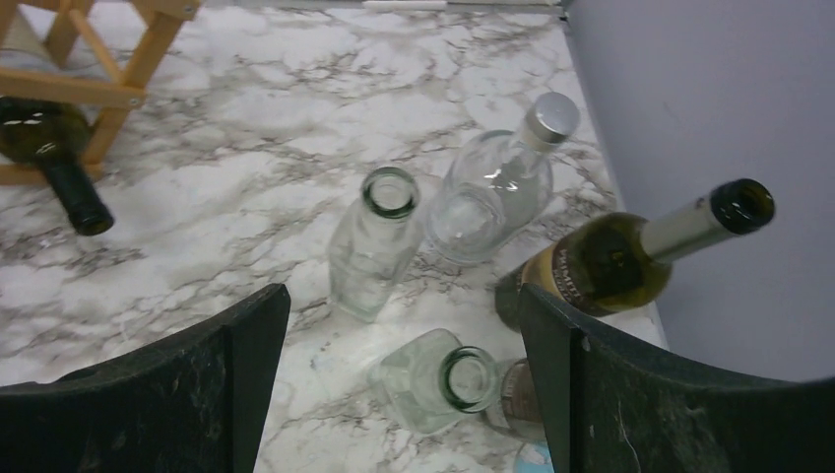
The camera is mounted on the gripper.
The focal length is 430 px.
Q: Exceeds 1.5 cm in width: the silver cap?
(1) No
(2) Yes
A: 2
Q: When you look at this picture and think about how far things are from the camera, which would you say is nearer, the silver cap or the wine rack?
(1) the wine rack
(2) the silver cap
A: 2
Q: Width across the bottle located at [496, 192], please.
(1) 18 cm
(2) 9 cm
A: 2
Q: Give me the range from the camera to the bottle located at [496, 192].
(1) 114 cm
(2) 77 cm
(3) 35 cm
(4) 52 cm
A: 3
